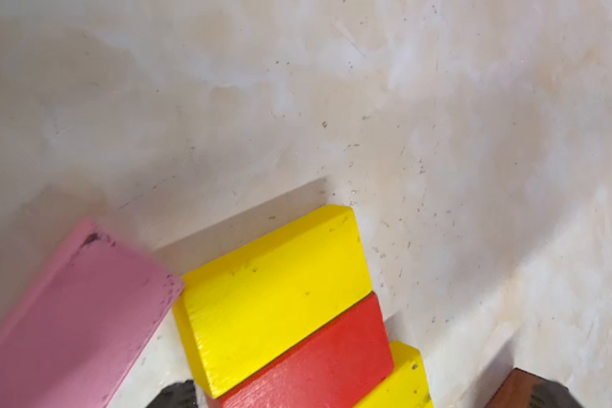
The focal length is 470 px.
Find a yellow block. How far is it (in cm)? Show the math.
Position in the image: (261, 297)
Edge pixels: (184, 344), (364, 255)
Span in the image = √((364 - 184)² + (344 - 255)²) = 201 px
Actual span ≈ 6.1 cm
Depth = focal length × actual span / span in the image = 470 × 6.1 / 201 = 14.3 cm
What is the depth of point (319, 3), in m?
0.168
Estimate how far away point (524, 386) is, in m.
0.232
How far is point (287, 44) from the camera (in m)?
0.159
